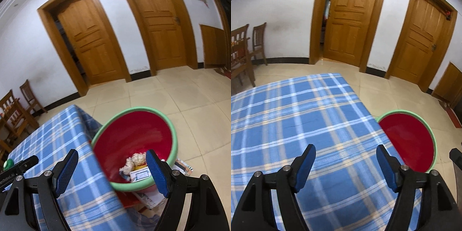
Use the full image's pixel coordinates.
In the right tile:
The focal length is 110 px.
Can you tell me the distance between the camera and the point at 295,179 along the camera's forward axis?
0.06 meters

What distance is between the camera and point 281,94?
29.1 cm

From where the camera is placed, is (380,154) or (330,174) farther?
(330,174)

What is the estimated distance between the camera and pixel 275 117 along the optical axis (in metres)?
0.23

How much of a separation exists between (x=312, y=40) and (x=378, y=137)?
1.82 m

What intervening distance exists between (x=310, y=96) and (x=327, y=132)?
5.12 inches

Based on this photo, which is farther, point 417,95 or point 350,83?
point 417,95

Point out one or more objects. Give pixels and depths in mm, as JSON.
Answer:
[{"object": "blue plaid tablecloth", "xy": [291, 120], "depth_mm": 235}, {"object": "tiled floor", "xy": [402, 95], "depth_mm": 1486}]

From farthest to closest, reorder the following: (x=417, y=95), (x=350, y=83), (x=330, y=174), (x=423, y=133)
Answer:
1. (x=417, y=95)
2. (x=350, y=83)
3. (x=423, y=133)
4. (x=330, y=174)

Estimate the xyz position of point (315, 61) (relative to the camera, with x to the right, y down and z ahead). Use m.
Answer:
(-0.553, -0.956, 1.749)

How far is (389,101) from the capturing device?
1312mm

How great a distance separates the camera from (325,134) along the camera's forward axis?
226mm

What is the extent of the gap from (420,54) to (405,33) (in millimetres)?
570

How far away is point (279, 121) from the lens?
226 millimetres

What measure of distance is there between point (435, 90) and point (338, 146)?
2.46 m

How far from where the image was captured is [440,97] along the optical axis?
1.77 metres

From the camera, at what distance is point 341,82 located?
14.84 inches

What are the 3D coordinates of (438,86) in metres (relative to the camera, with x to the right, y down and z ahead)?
(1.870, -0.604, 1.608)
